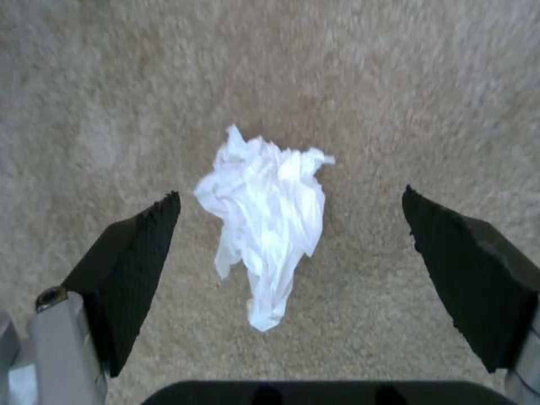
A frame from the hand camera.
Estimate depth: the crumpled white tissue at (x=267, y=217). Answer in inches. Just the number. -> 4.6
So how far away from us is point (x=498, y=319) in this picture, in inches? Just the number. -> 2.9
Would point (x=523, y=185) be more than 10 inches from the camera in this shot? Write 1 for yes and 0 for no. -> 0
